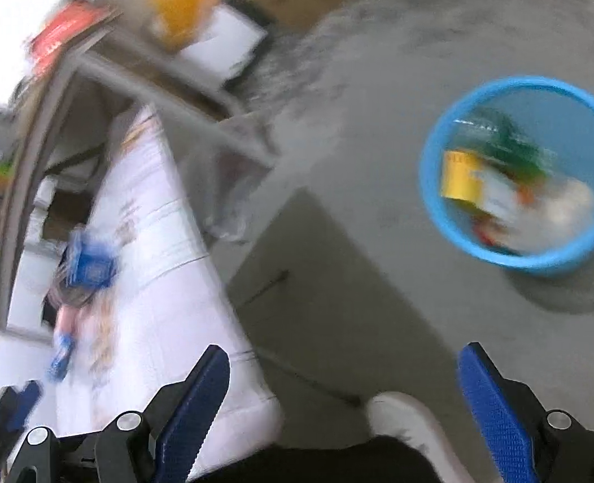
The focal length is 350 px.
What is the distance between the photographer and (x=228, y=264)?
1054mm

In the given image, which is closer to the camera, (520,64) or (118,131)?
(520,64)

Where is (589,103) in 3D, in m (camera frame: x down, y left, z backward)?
(-0.170, -0.328, -0.272)

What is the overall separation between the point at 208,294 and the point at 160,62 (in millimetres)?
1264

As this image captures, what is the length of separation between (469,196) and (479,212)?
0.093 ft

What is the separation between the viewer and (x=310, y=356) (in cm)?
71.4

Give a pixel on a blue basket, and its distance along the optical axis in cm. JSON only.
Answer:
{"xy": [527, 178], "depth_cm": 40.2}

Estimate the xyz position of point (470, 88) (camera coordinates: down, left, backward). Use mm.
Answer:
(-333, -357, -623)

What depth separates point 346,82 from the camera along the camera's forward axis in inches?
36.41

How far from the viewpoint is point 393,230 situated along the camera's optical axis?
663 mm

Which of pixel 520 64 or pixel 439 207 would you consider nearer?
pixel 439 207

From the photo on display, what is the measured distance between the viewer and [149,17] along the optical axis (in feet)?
4.922

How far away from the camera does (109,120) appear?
5.193ft

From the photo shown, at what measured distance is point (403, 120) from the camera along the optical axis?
2.393 feet

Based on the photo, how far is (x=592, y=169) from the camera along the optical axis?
0.344 metres

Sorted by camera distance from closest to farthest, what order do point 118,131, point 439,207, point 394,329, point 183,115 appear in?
point 439,207
point 394,329
point 183,115
point 118,131

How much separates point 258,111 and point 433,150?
97.5cm

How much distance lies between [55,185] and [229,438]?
221.1 centimetres
